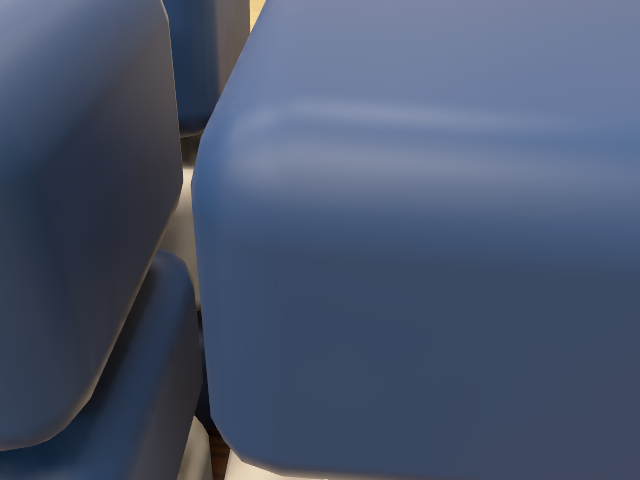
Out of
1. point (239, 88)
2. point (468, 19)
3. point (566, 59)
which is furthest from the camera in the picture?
point (468, 19)

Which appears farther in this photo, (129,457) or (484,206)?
(129,457)

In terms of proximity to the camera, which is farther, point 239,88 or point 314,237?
point 239,88

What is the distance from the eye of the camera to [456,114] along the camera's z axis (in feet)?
0.796

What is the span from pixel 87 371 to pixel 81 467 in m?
0.107

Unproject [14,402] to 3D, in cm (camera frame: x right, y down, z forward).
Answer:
(-16.2, 8.6, 31.6)

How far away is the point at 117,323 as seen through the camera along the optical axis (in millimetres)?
400

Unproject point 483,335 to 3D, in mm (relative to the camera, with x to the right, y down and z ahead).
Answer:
(71, 41, 258)

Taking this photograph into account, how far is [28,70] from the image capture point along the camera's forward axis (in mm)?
291

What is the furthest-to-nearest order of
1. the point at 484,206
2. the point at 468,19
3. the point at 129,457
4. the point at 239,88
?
1. the point at 129,457
2. the point at 468,19
3. the point at 239,88
4. the point at 484,206

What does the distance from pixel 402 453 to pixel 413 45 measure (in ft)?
0.693

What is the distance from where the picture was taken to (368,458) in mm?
315

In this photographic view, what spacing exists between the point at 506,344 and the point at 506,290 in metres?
0.032

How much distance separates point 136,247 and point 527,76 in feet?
0.935

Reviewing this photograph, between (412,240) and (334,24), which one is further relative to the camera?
(334,24)

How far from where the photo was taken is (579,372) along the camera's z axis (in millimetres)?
268

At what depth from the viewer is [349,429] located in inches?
11.88

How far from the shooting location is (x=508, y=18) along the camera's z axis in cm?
35.3

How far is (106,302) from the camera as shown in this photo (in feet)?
1.231

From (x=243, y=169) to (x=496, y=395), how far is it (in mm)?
159

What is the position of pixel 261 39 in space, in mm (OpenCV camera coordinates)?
(-32, -111, 330)

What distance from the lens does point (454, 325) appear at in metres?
0.255

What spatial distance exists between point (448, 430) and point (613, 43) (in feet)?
0.739
